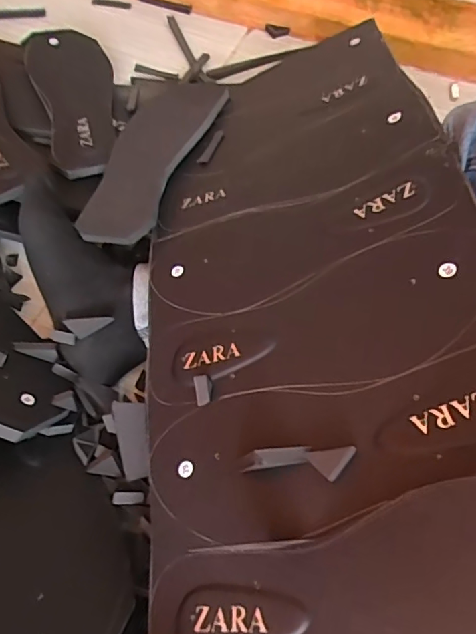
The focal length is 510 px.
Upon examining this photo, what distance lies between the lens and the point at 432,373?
11.76 inches

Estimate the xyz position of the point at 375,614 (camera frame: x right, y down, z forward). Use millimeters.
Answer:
(68, 147, 248)

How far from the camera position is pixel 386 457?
0.290 meters

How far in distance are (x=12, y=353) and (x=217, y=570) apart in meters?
0.251

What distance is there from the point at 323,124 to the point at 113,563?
40.7 cm

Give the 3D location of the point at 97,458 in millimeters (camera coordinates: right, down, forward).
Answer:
(-111, 112, 398)

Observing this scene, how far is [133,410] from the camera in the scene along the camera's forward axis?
0.404 meters

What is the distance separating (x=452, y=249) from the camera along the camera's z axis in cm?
33.0

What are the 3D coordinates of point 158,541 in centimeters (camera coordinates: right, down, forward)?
(-5.2, 14.5, 32.5)

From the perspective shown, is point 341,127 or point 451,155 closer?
point 451,155

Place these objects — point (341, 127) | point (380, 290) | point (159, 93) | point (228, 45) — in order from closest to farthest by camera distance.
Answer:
point (380, 290) < point (341, 127) < point (159, 93) < point (228, 45)

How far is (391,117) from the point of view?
0.429 metres

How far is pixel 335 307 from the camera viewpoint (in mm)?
347

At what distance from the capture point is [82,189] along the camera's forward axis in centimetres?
54.8

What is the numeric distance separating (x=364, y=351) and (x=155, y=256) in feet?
0.707

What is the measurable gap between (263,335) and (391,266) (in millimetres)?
101

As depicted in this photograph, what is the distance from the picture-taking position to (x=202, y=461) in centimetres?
34.0

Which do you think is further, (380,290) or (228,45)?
(228,45)

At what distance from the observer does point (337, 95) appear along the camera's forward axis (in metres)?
0.496

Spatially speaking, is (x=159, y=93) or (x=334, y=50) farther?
(x=159, y=93)

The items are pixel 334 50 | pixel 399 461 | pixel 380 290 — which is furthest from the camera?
pixel 334 50

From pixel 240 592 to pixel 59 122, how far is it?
20.39 inches

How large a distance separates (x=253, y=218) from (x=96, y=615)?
31.5 cm
